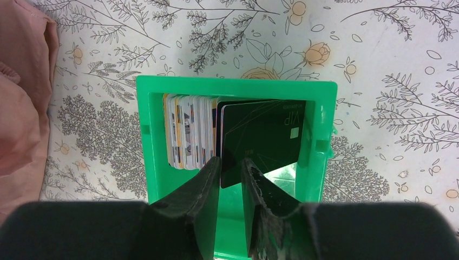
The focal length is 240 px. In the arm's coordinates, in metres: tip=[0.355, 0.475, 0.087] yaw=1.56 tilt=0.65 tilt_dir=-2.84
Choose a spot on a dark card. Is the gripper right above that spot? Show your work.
Dark card: pixel (262, 124)
Going straight down, the gripper lands at: (231, 160)
Error right in the image ≈ 0.018 m
Error up in the image ≈ 0.020 m
Image right, in the arm's axes = (cos(yaw), sin(yaw)) = (cos(1.56), sin(1.56)) = (0.011, 1.000)
Image up, in the arm's axes = (-sin(yaw), cos(yaw)) = (-1.000, 0.011)
Move = error right × image right + error up × image up = 0.018 × (0.011, 1.000) + 0.020 × (-1.000, 0.011) = (-0.020, 0.018) m
Goal = tip + move = (0.355, 0.475) + (-0.020, 0.018) = (0.335, 0.493) m
Distance to move = √((-0.020)² + 0.018²) = 0.027 m
Lined up (within 0.02 m)? 0.027 ≥ 0.02, so no
